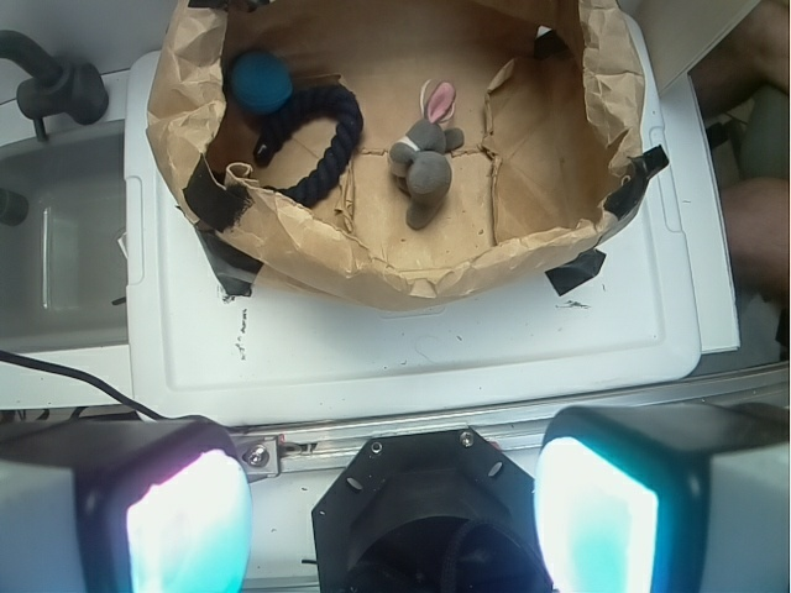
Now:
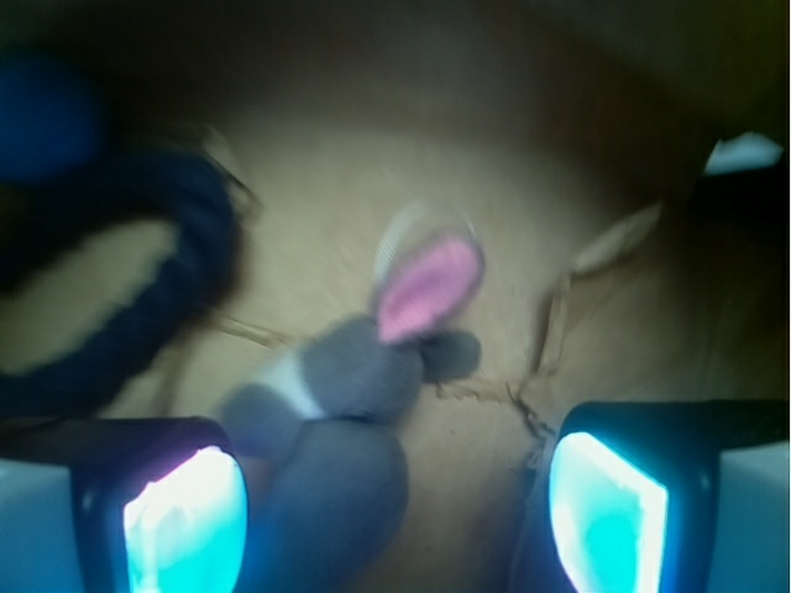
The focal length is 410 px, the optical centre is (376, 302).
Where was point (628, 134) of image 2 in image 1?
[502, 32]
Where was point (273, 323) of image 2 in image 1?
[381, 145]
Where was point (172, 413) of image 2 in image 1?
[354, 187]
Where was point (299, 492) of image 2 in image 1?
[422, 161]
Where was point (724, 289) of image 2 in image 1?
[553, 85]
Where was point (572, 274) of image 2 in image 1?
[489, 91]
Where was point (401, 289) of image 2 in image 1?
[432, 105]
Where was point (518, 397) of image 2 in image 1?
[482, 147]
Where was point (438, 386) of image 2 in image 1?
[451, 153]
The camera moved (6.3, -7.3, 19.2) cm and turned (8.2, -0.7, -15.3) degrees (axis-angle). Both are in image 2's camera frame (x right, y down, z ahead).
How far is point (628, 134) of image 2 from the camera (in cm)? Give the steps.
Same point in image 1: (502, 32)
Lens distortion: too large to triangulate
Depth by eye ≈ 12.3 cm
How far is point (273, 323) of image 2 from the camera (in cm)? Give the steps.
Same point in image 1: (381, 145)
Lens distortion: small
Without the rotation = (381, 145) rotated by (-8.2, 0.7, 15.3) degrees = (418, 216)
Parallax in x = 418 - 273 = 145 px
Pixels from centre = 418 - 376 = 42 px
Depth = (focal length * move right - pixels from centre * move ahead) / parallax = (410 * 6.3 - 42 * 19.2) / 145 = (2583 - 806.4) / 145 = 1776.6 / 145 = 12.3 cm
